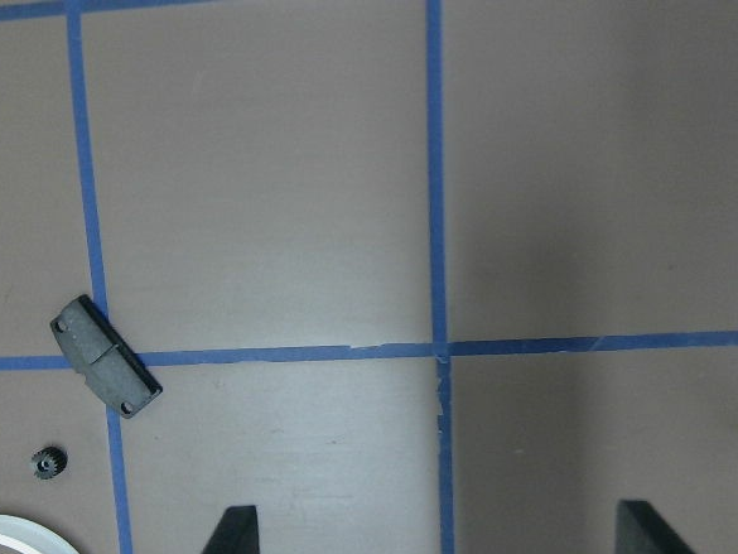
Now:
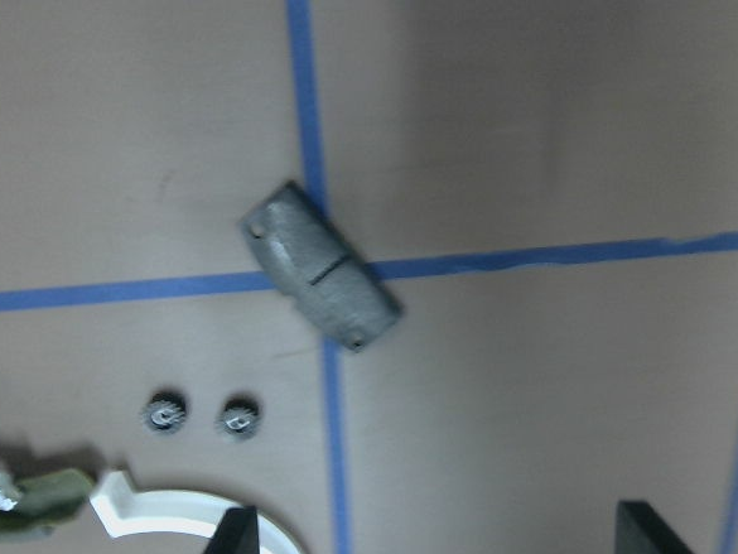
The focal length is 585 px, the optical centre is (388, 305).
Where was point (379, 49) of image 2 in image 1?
[138, 215]
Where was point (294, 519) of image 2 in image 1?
[88, 547]
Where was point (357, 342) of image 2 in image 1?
[127, 410]
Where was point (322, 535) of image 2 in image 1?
out of view
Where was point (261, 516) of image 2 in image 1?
[63, 541]
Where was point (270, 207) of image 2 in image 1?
[66, 311]
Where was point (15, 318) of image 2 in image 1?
out of view
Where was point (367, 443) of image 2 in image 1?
[140, 490]
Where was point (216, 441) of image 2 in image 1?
[34, 478]
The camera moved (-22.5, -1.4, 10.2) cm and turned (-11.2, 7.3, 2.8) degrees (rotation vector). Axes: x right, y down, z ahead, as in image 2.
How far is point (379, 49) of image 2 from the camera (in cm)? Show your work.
Same point in image 1: (138, 215)
Lens distortion: small
Without the rotation = (138, 215) rotated by (11.2, -7.3, -2.8) degrees = (20, 98)
Parallax in x = 20 - 379 = -359 px
Pixels from centre = 20 - 388 = -368 px
Depth = (focal length × move right - pixels from centre × move ahead) / parallax = (585 × (-22.5) - (-368) × 10.2) / (-359) = (-13162.5 - (-3753.6)) / (-359) = -9408.9 / (-359) = 26.2 cm
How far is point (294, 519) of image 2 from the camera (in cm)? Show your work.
Same point in image 1: (88, 547)
Lens distortion: small
Without the rotation = (88, 547) rotated by (11.2, -7.3, -2.8) degrees = (20, 450)
Parallax in x = 20 - 294 = -274 px
Pixels from centre = 20 - 388 = -368 px
Depth = (focal length × move right - pixels from centre × move ahead) / parallax = (585 × (-22.5) - (-368) × 10.2) / (-274) = (-13162.5 - (-3753.6)) / (-274) = -9408.9 / (-274) = 34.3 cm
